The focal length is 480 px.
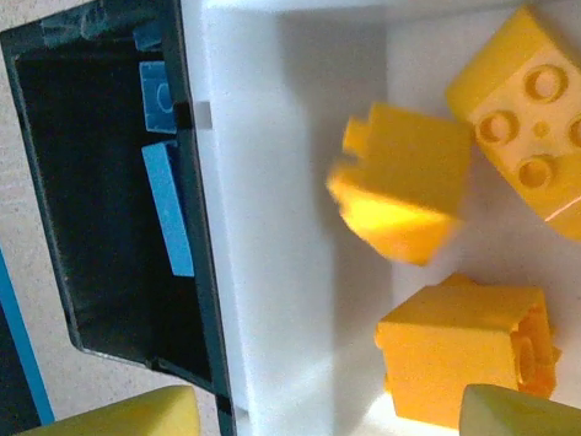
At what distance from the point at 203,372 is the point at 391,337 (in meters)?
0.126

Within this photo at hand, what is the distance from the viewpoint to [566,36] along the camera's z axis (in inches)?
5.01

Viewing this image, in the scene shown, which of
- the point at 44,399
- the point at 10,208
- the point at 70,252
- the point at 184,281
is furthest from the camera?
the point at 44,399

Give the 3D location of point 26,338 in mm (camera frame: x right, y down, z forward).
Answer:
(-355, 163, 663)

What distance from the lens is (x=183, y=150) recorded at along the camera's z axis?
0.434 ft

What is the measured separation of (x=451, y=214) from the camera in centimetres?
13.2

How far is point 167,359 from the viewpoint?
0.250 metres

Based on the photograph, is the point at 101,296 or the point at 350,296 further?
the point at 101,296

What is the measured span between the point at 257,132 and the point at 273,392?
0.256 ft

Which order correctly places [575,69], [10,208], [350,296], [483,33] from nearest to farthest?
[575,69] < [483,33] < [350,296] < [10,208]

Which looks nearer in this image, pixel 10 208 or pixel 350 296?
pixel 350 296

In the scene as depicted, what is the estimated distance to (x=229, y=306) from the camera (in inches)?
5.35

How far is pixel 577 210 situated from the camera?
120mm

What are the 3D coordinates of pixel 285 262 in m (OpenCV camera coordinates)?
(-0.001, 0.013, 0.144)

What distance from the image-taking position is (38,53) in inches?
7.24

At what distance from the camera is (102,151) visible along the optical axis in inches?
8.82

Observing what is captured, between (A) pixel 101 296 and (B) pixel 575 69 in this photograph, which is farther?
(A) pixel 101 296

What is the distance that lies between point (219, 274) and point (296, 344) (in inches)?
1.42

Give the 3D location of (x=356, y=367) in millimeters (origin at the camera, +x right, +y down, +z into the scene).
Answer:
(25, 56, 177)

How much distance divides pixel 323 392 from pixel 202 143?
9.5 cm

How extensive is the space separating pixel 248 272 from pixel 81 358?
402 mm

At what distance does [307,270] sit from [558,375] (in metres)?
0.091

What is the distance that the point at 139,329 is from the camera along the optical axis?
24.8 cm
